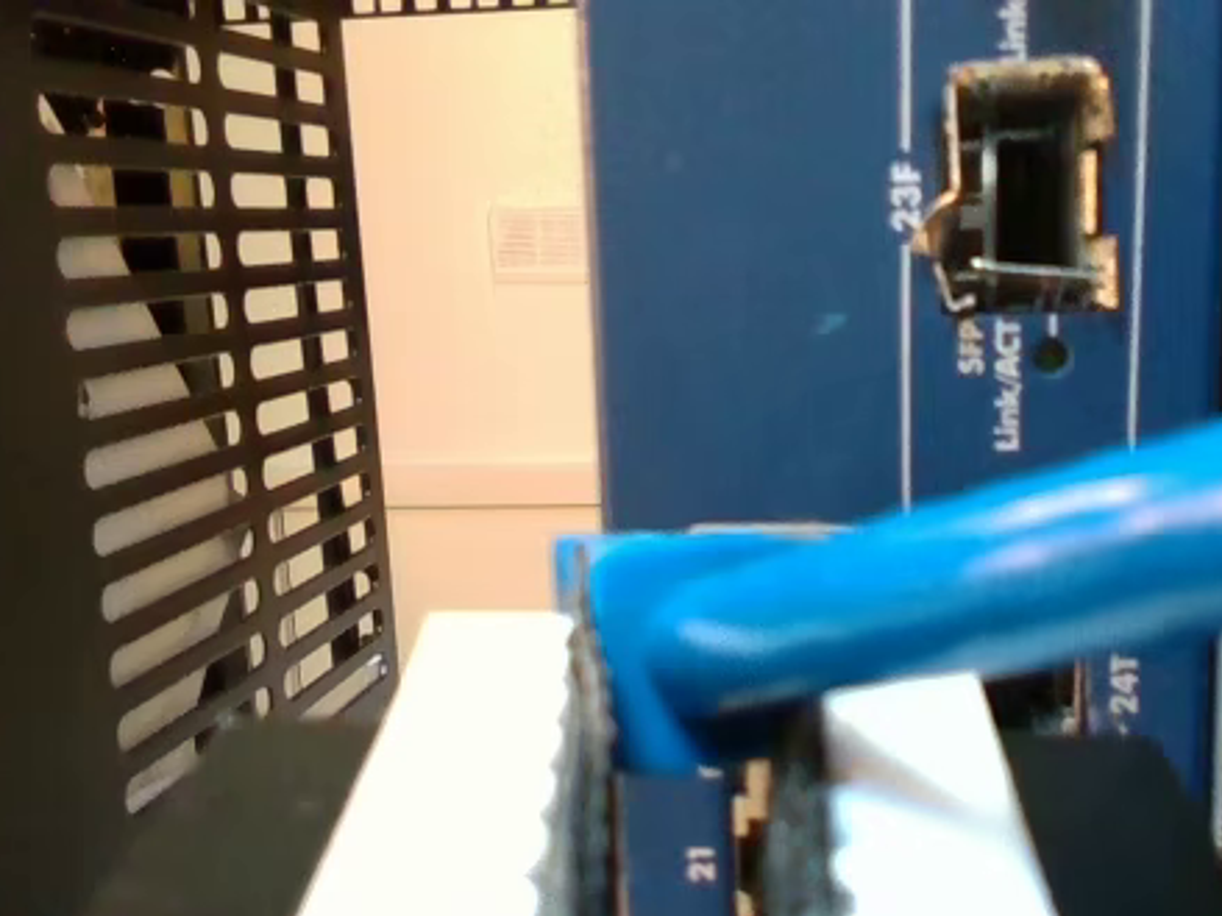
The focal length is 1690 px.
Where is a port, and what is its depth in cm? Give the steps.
Pixel: (1011, 238)
Edges: (1009, 61), (1017, 309)
Size in the image = sqrt((1017 - 1009)^2 + (309 - 61)^2) = 248 px
Physical size: about 1.7 cm
Depth = focal length * physical size / size in the image = 1690 * 1.7 / 248 = 11.6 cm
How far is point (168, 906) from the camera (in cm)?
7.9
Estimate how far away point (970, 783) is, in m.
0.09
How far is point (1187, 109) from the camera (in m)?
0.12
